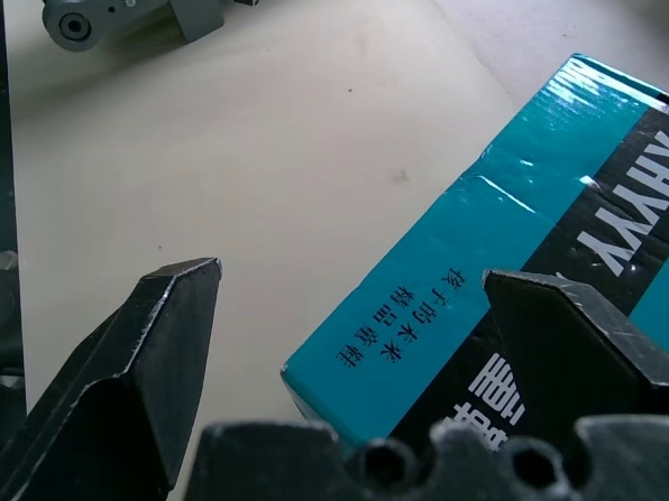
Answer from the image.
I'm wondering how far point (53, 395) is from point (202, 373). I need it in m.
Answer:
0.033 meters
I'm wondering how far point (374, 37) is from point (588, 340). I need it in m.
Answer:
0.375 meters
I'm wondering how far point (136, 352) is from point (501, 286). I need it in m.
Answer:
0.074 meters
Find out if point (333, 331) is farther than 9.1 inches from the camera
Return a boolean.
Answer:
False
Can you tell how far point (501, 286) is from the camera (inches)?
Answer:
3.8 inches
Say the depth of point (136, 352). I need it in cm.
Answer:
6.0 centimeters
